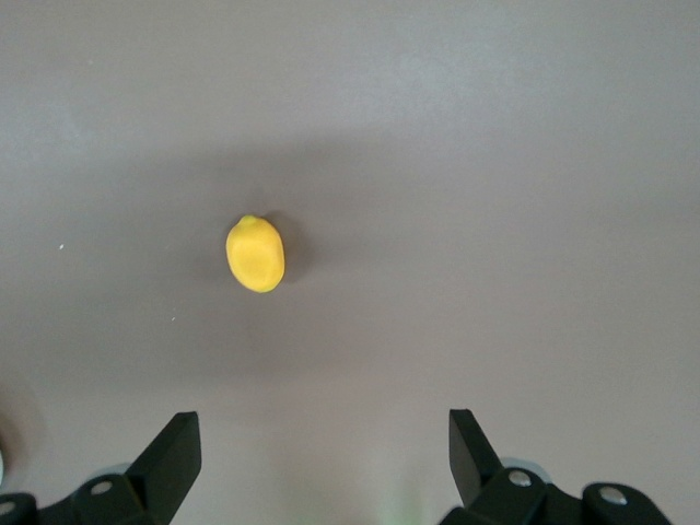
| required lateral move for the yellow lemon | left |
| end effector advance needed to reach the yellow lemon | 30.9 cm |
